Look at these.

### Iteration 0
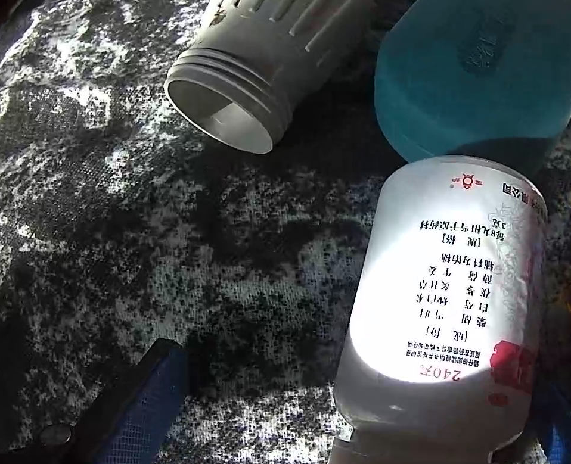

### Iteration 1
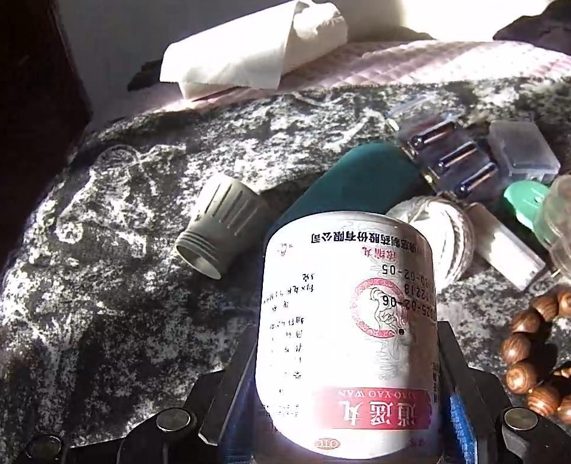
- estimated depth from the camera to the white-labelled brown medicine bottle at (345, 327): 8.9 centimeters
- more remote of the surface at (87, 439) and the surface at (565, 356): The surface at (87, 439)
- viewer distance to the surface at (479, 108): 40.2 centimeters
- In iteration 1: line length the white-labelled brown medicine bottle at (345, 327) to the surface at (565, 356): 21.5 centimeters
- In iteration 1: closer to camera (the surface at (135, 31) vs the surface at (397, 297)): The surface at (397, 297)
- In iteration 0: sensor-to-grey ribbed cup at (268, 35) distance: 11.0 centimeters
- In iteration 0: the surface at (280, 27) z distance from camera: 11.0 centimeters
